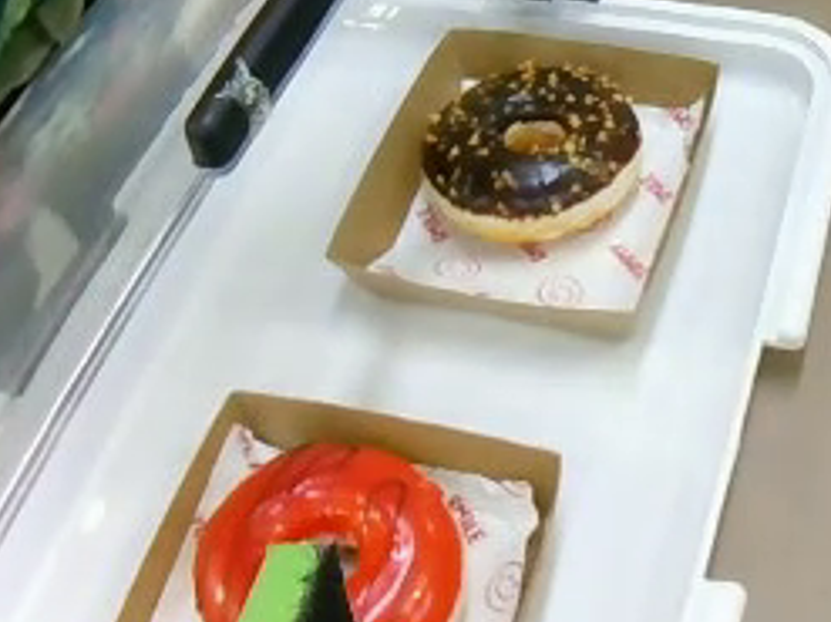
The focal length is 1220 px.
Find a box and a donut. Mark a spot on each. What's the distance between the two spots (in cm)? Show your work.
Box: pixel (472, 52), depth ≈ 56.4 cm
Donut: pixel (533, 152), depth ≈ 50.9 cm
Difference across the image ≈ 5.8 cm
Depth difference = 56.4 − 50.9 = 5.5 cm
Distance = √(difference across the image² + depth difference²) = √(5.8² + 5.5²) = 8.0 cm
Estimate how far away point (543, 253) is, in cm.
50.0
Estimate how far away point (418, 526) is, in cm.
39.5
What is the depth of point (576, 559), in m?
0.413
